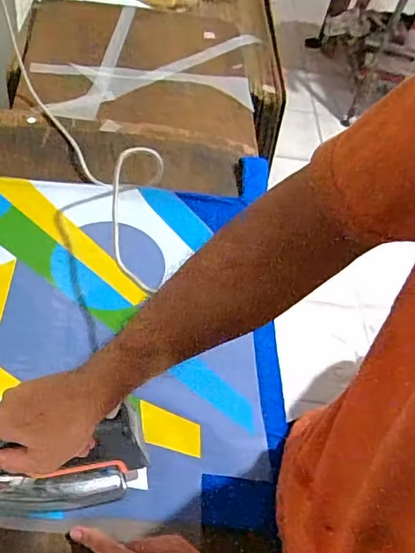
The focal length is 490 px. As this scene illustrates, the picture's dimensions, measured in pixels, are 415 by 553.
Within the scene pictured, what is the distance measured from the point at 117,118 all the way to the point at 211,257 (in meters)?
0.62

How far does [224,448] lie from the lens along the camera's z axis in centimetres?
54.8

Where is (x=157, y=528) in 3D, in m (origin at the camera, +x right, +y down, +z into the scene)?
(-0.053, 0.259, 0.479)

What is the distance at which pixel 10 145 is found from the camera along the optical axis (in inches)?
33.00

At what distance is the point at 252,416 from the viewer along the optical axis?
0.57 m

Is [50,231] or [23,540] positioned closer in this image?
[23,540]

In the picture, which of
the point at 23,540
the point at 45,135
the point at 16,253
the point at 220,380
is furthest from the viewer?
the point at 45,135

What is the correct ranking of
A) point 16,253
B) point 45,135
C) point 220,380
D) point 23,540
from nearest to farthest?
point 23,540, point 220,380, point 16,253, point 45,135

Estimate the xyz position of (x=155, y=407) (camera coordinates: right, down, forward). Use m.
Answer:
(-0.065, 0.155, 0.562)

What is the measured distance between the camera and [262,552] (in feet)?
1.57

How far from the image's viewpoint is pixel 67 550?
0.44m

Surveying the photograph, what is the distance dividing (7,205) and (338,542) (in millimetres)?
639

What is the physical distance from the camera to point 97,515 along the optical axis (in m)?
0.47

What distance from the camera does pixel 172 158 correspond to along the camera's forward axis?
0.88 m

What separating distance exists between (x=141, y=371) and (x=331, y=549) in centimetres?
18.0

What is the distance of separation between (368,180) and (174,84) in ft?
2.49

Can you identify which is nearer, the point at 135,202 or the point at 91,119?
the point at 135,202

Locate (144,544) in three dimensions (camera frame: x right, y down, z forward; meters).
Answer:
(-0.061, 0.255, 0.441)

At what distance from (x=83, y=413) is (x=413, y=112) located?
0.31 meters

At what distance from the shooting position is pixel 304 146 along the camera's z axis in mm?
2433

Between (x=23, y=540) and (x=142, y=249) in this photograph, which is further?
(x=142, y=249)

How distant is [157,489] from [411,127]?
40.1 centimetres

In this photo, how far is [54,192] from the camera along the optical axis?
0.76 metres
